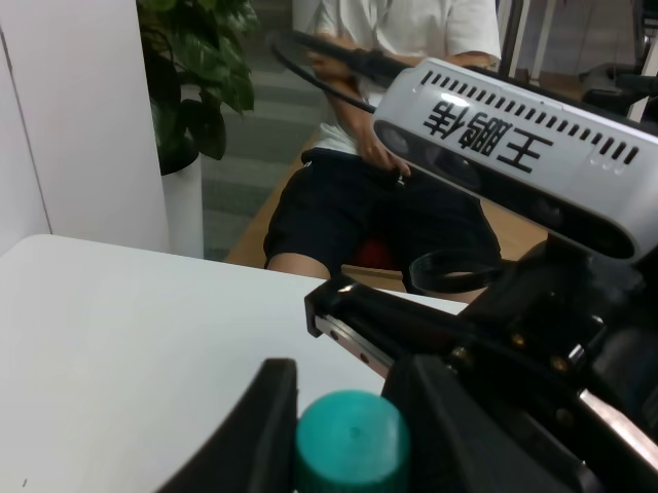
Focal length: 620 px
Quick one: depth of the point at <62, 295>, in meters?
0.663 m.
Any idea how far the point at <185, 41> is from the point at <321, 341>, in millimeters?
845 mm.
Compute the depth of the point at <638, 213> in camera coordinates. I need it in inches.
6.4 in.
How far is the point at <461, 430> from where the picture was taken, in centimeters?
9.2 cm.
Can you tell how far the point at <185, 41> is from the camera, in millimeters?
1239 mm.
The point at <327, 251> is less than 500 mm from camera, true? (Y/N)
N.
